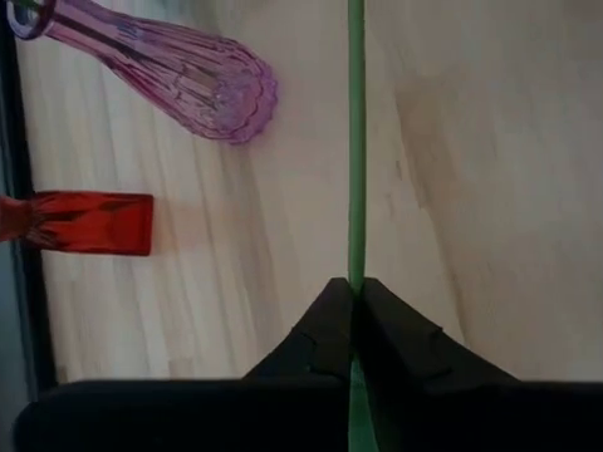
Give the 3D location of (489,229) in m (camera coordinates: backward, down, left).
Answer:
(-0.214, 0.002, -0.102)

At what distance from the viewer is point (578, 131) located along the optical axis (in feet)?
0.640

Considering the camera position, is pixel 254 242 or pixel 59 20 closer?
pixel 59 20

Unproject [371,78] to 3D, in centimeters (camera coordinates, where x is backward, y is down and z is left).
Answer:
(-25.2, -9.2, -4.4)

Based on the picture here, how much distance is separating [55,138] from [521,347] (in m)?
0.449

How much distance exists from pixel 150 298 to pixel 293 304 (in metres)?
0.139

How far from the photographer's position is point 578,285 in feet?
0.632

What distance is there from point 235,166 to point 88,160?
17.8 cm

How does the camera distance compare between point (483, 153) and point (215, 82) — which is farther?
point (215, 82)

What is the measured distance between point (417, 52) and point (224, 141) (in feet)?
0.467

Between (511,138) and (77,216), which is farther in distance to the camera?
(77,216)

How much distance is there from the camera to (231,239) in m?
0.303

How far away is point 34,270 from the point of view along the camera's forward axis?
1.373ft

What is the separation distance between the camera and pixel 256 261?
291 mm

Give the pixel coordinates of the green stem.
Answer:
(356, 251)

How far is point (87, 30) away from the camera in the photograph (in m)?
0.194

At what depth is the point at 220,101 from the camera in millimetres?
255

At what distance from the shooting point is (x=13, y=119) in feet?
1.463
